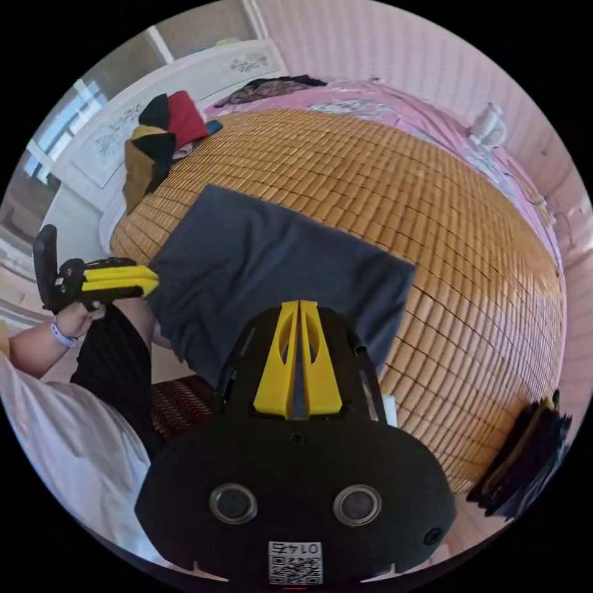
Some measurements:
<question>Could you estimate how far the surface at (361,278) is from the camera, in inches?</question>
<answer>around 8.7 in</answer>
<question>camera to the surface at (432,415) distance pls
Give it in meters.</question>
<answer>around 0.164 m</answer>
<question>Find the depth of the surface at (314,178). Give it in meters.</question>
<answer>around 0.284 m</answer>
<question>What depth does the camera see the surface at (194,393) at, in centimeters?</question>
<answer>around 42.0 cm</answer>
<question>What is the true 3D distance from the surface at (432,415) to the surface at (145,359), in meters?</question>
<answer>around 0.556 m</answer>
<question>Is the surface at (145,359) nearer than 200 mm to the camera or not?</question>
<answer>no</answer>
